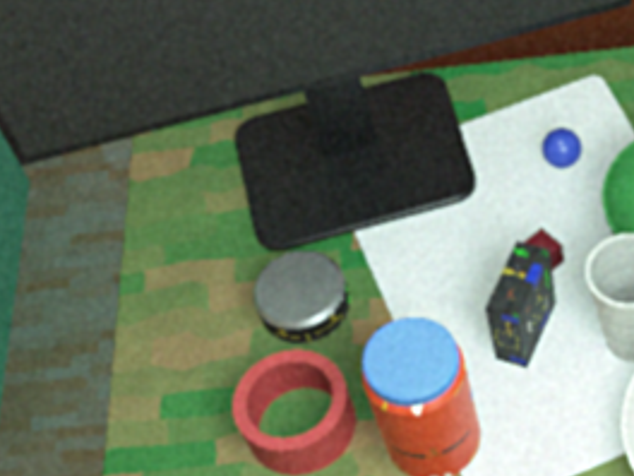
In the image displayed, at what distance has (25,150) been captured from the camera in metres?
1.448

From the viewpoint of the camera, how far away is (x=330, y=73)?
4.718 ft

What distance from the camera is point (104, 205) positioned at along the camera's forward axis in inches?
110.39

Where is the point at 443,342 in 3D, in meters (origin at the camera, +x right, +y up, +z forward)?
(0.100, -0.083, 1.236)

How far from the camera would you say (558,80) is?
5.120ft

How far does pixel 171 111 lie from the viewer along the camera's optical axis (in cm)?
144.2

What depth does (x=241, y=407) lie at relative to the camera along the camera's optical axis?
1.356 m

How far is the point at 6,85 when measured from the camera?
4.532 ft

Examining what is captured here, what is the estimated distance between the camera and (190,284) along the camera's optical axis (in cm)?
150.3

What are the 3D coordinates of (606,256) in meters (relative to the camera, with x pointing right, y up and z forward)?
(0.247, -0.015, 1.313)

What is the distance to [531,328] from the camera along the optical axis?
135.1 cm
